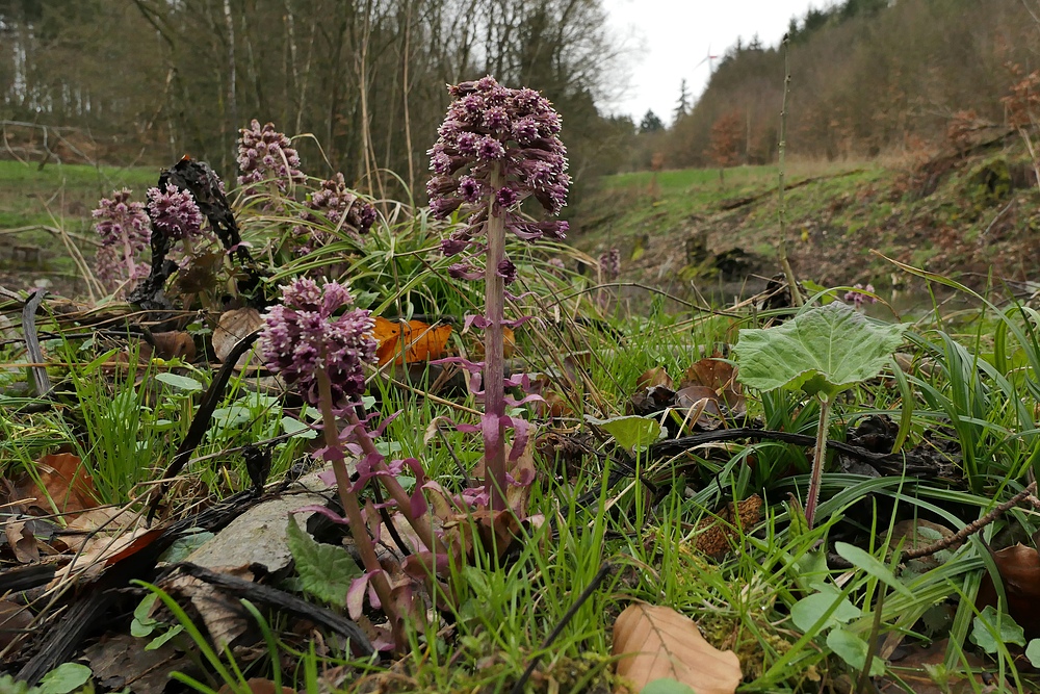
Between the reddish flower stem at (495, 352) and the orange leaf at (59, 485), the one that comes first in depth is the reddish flower stem.
From one end to the other, the reddish flower stem at (495, 352) is roughly 18.4 centimetres.
Measured from the camera, the closer of the dry brown leaf at (214, 606) and the butterbur flower spike at (489, 204) is the dry brown leaf.
